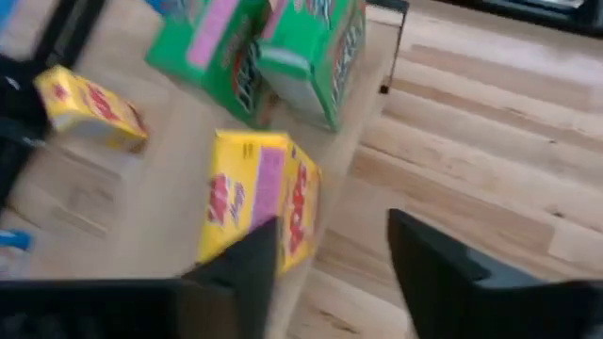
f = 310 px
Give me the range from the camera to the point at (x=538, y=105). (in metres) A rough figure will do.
roughly 0.39 metres
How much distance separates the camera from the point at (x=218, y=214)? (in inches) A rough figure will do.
roughly 6 inches
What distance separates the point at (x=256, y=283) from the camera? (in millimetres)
roughly 70 millimetres
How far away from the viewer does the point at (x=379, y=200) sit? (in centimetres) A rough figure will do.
roughly 41 centimetres
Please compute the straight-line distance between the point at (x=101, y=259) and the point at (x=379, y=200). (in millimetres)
roughly 321 millimetres
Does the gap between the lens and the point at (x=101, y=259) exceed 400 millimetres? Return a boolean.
false
